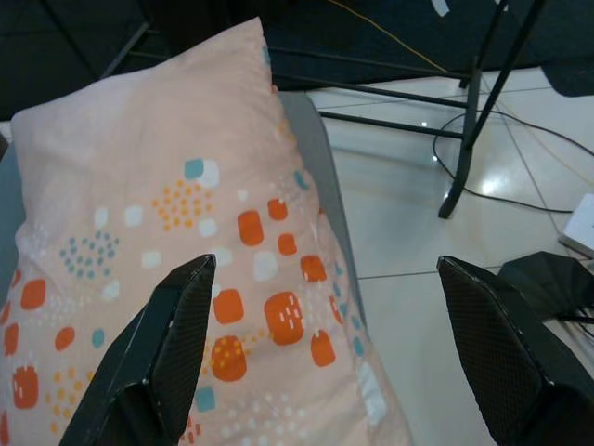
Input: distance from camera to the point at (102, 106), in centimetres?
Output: 45.5 centimetres.
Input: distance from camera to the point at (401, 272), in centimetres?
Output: 87.1 centimetres.
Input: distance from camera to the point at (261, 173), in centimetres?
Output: 39.2 centimetres.
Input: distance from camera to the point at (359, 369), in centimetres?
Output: 31.2 centimetres.
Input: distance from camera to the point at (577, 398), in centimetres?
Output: 6.6 centimetres.
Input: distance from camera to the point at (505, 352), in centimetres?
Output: 7.8 centimetres.
